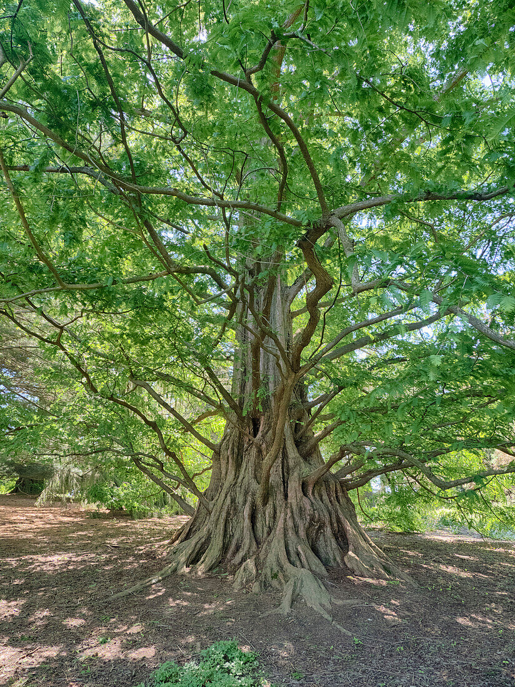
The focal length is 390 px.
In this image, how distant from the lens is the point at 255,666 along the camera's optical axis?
296 centimetres

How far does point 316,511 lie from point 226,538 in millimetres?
1330

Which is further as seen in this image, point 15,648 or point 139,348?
point 139,348

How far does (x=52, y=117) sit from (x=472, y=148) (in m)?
3.44

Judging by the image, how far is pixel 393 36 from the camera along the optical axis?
3723 millimetres

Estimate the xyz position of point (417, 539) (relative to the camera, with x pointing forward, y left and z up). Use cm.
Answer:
(863, -355, -434)

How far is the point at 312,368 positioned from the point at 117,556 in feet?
14.5

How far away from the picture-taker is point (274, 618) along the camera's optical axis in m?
3.84

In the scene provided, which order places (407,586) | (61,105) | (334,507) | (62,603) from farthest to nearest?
(334,507) > (407,586) > (62,603) > (61,105)

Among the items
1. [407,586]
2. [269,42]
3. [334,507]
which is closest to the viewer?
[269,42]

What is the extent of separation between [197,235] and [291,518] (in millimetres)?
3979

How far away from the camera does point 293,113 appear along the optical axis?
3975mm

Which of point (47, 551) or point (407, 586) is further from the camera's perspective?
point (47, 551)

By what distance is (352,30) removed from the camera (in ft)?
7.69

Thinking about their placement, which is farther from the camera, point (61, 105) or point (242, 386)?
point (242, 386)

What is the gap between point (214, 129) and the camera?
362 cm

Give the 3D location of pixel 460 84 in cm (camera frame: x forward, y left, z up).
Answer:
(414, -216, 275)

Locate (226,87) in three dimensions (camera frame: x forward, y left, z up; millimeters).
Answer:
(3420, 272, 2253)

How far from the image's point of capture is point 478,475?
3.87 metres

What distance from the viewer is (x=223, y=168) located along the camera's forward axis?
3.84m

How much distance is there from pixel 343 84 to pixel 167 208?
220 cm

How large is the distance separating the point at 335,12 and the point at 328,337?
4567mm

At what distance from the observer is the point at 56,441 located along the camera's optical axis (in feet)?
19.8
